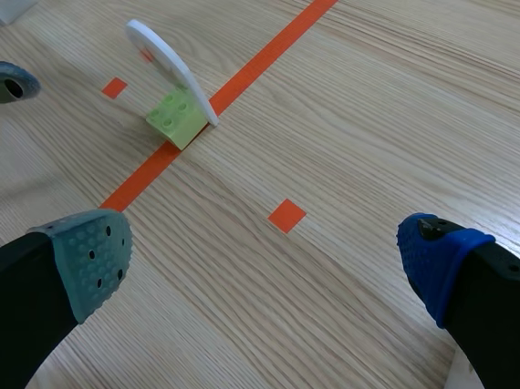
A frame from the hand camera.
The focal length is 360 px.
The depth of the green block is 270 millimeters.
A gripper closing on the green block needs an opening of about 36 millimeters.
